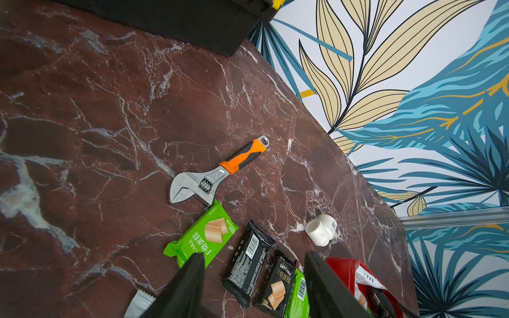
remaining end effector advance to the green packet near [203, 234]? approx. 9.0 cm
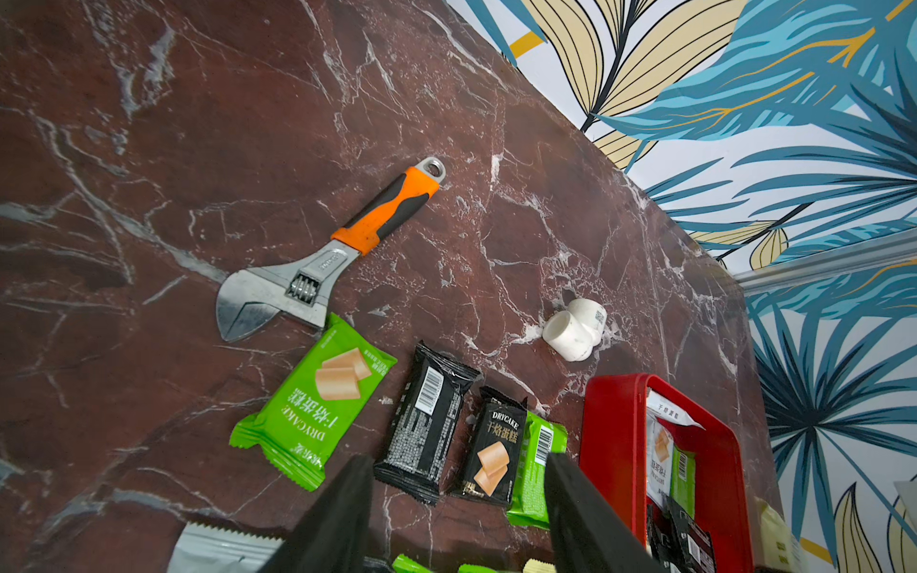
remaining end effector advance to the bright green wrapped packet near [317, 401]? approx. 7.2 cm
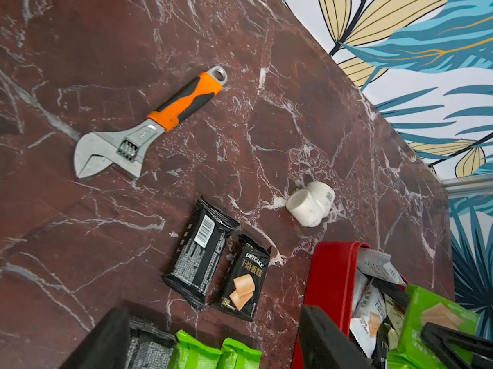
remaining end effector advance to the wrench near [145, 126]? approx. 18.5 cm
